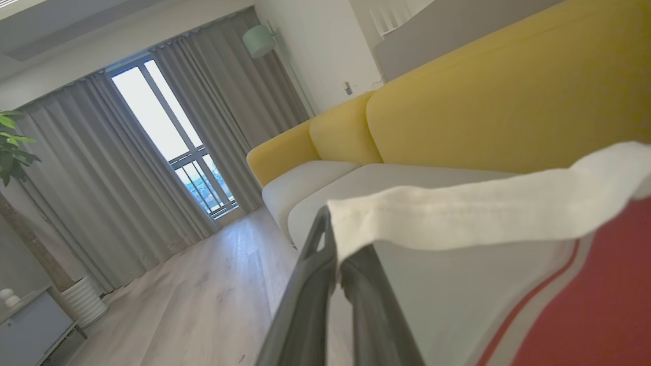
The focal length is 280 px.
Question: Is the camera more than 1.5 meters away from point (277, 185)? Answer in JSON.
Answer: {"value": true}

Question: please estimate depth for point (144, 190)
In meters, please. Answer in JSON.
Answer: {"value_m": 3.10}

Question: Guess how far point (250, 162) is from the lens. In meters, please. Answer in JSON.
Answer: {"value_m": 2.56}

